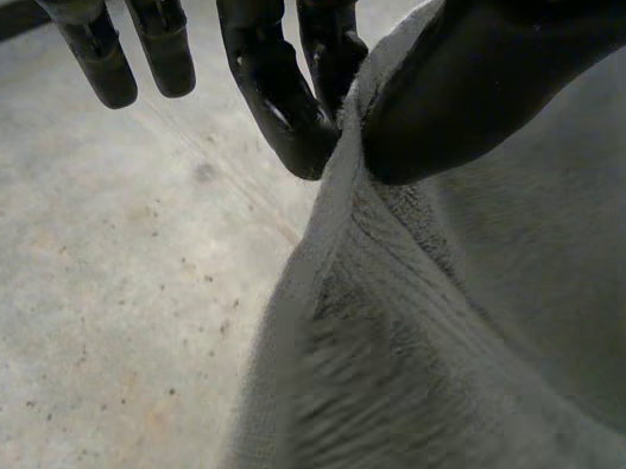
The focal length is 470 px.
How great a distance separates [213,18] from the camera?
1143 millimetres

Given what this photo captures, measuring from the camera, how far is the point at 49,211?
80.1 centimetres

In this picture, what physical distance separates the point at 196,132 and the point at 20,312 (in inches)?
17.02

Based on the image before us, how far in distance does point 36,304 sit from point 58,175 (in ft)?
0.902

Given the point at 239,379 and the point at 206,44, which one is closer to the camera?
the point at 239,379

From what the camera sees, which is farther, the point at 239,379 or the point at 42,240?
the point at 42,240

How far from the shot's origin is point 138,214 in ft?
2.573

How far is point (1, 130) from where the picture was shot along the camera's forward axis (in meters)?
0.939

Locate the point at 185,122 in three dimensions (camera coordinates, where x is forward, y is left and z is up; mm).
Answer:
(918, 251, 221)

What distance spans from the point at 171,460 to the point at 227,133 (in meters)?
0.572

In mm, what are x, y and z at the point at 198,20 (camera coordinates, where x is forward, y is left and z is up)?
(1140, 281, 529)

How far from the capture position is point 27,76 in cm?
104.3

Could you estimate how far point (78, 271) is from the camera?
72.2cm

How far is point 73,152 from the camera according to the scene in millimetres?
886

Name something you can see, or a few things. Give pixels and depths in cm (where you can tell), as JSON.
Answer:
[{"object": "floor", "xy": [64, 296], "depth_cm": 69.7}, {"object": "grey towel", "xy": [468, 355]}]

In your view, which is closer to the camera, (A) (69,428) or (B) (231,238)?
(A) (69,428)

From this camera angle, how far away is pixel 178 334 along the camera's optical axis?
64.7 centimetres

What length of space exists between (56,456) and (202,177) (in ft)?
1.537
